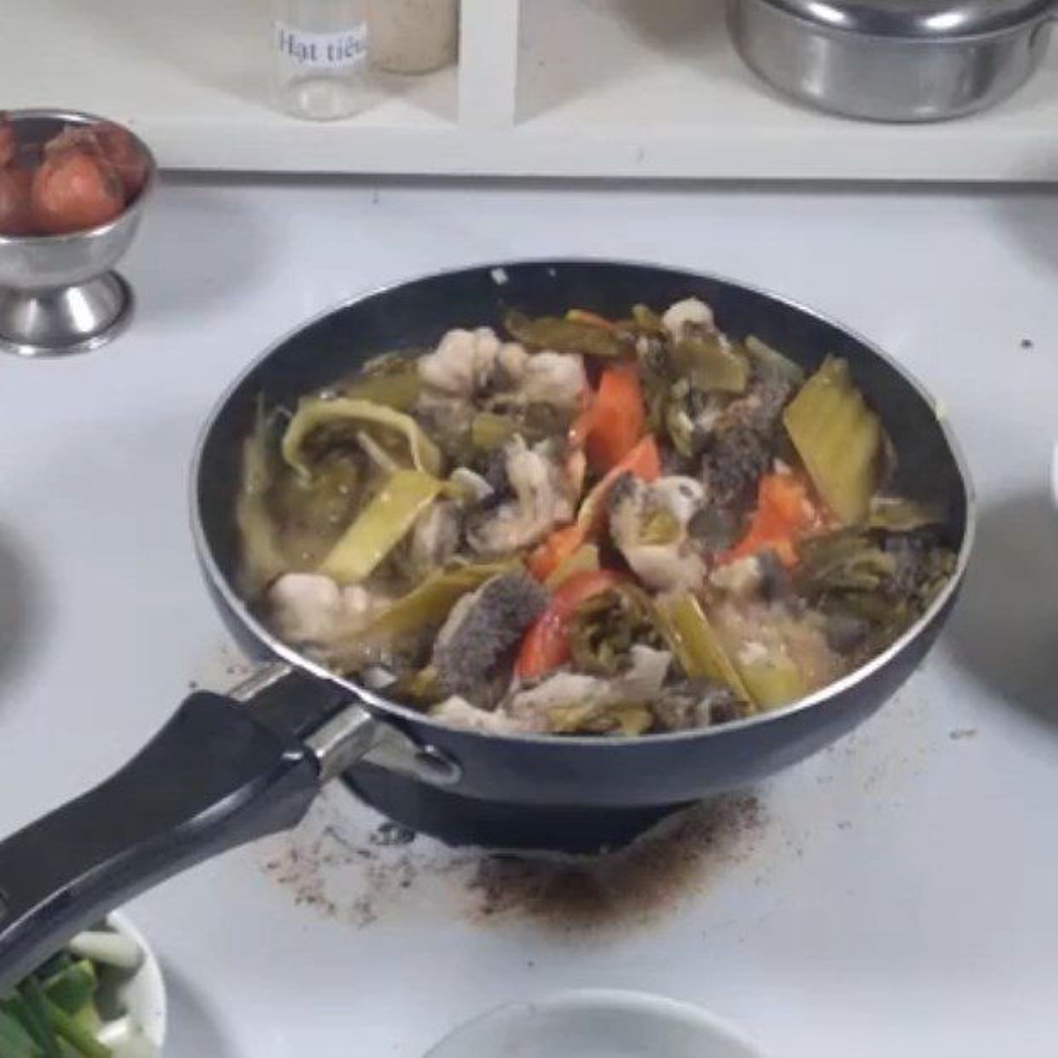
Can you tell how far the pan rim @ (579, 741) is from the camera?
Its depth is about 99.8 cm.
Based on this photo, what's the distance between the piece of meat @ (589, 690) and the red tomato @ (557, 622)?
I'd say 3.6 cm.
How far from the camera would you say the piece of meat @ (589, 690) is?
Around 104.5 cm.
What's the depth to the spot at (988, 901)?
It's about 109.6 cm away.
